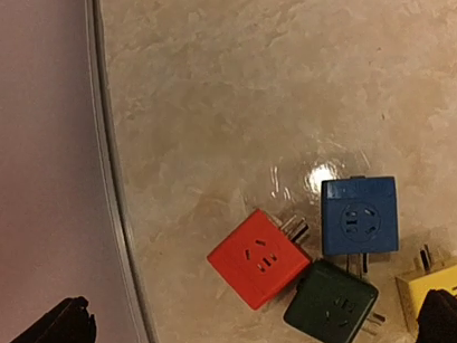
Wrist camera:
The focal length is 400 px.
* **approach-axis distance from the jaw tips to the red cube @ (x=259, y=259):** 15 cm
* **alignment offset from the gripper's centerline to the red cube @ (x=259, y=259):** right 1 cm / down 13 cm
